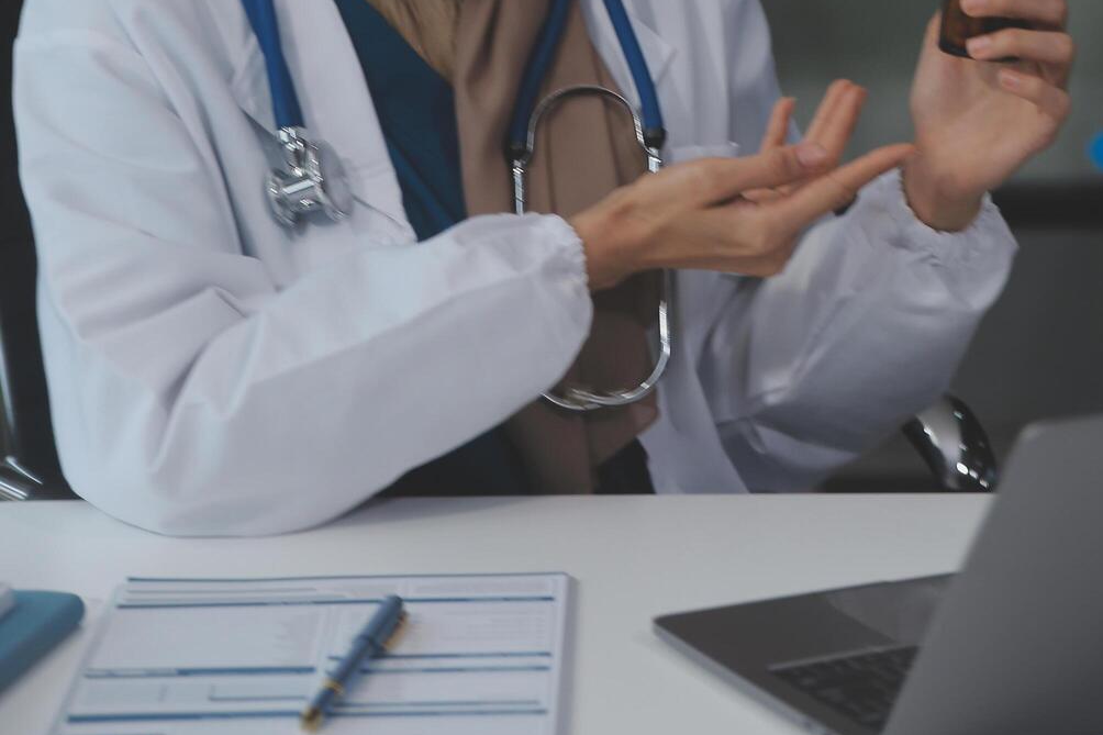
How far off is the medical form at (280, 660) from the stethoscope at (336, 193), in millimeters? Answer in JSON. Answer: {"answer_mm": 412}
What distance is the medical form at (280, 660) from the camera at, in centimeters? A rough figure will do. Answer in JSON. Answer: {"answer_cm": 117}
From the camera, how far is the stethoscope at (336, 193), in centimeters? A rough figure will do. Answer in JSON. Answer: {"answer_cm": 151}
